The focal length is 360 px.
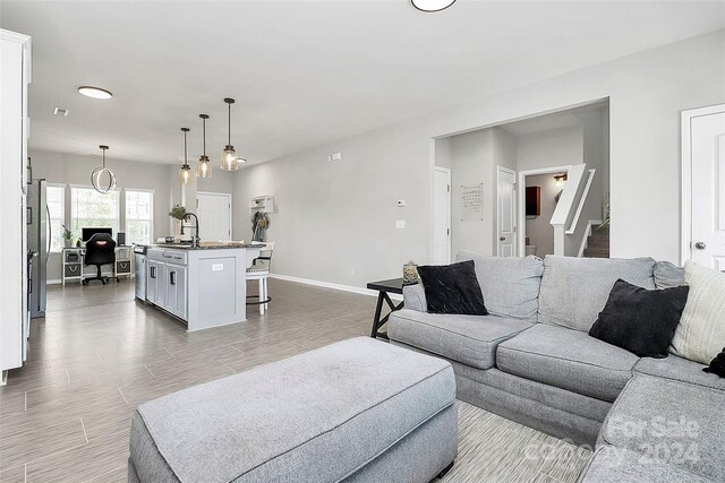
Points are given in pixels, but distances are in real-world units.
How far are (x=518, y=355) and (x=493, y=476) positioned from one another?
24.6 inches

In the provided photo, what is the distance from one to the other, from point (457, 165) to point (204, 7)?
443 centimetres

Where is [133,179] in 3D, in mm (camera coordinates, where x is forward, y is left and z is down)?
(8297, 5345, -1452)

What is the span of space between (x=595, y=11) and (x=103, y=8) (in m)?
3.77

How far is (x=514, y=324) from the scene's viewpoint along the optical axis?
2424 millimetres

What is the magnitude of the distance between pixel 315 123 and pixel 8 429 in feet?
15.9

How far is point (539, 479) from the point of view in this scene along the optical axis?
1557 mm

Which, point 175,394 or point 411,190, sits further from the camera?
point 411,190

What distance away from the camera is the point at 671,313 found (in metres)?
1.81

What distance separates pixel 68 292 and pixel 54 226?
6.72ft

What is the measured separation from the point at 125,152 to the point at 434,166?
643 cm

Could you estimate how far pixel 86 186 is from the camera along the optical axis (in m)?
7.70

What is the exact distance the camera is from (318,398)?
1209 mm

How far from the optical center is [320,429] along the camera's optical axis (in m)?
1.04

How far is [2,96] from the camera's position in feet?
7.81

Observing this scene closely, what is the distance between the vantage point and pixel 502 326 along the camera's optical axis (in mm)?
2334

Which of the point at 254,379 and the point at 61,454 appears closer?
the point at 254,379

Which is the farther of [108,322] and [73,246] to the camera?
[73,246]

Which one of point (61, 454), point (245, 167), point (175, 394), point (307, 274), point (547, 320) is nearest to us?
point (175, 394)

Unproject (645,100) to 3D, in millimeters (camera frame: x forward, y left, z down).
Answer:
(3334, -2647, -1326)

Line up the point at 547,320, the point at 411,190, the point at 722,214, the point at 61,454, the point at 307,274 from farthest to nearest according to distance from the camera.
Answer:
the point at 307,274 > the point at 411,190 > the point at 722,214 > the point at 547,320 > the point at 61,454

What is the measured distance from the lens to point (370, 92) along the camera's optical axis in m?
4.36

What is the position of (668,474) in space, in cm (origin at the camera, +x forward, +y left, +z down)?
(91, -78, 59)
